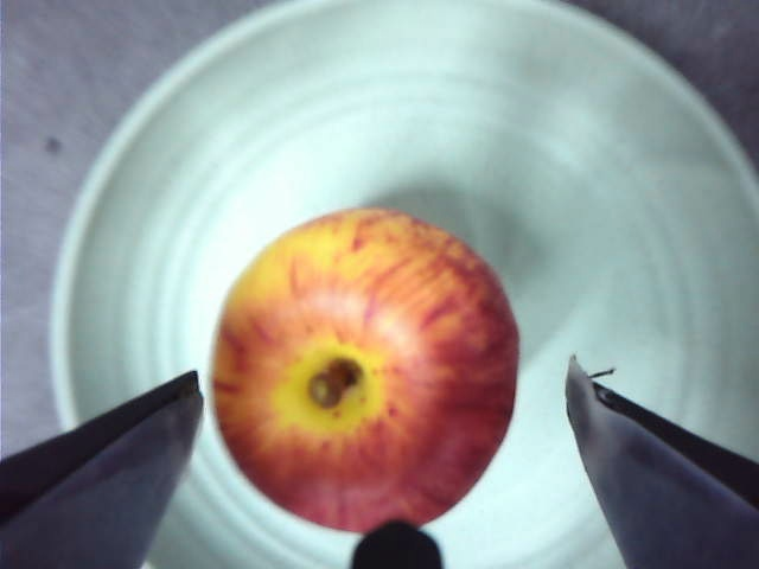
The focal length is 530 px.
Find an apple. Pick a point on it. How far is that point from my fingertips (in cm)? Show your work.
Where the fingertips would meet: pixel (388, 385), depth ≈ 13.4 cm
Apple: pixel (368, 355), depth ≈ 10.3 cm
Ahead = object depth - fingertip depth = 10.3 - 13.4 = -3.1 cm
Right of the fingertips ≈ -0.4 cm
Down from the fingertips ≈ -1.2 cm
Total distance = √(ahead² + right² + down²) = √((-3.1)² + (-0.4)² + (-1.2)²) = 3.3 cm
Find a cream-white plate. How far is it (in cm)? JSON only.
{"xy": [515, 123], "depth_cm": 15.9}
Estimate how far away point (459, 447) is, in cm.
10.4
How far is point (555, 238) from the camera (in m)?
0.16
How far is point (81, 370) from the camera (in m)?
0.16
